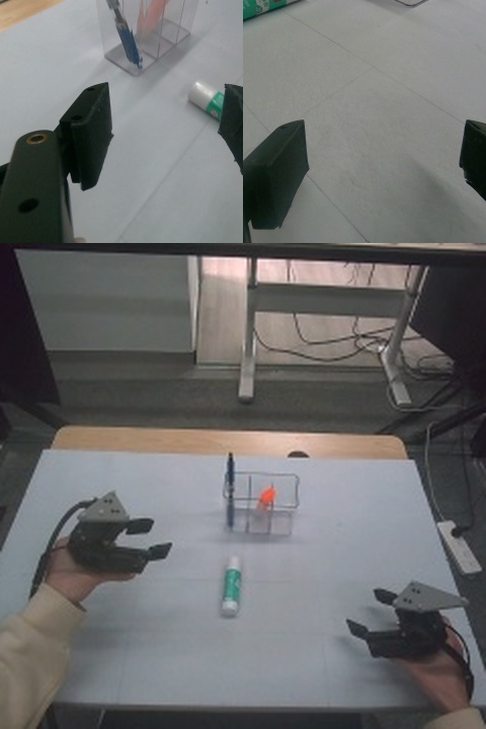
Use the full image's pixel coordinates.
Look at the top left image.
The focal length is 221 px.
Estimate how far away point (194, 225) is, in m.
0.183
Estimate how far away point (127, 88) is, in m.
0.259
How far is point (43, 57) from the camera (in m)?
0.281
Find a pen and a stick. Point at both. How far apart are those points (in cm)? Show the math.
Pen: at (127, 39), depth ~ 23.4 cm
Stick: at (208, 99), depth ~ 23.2 cm
Offset across the image ~ 10.7 cm
Depth offset = 23.4 - 23.2 = 0.2 cm
Total distance = sqrt(offset across the image**2 + depth offset**2) = sqrt(10.7**2 + 0.2**2) = 10.7 cm
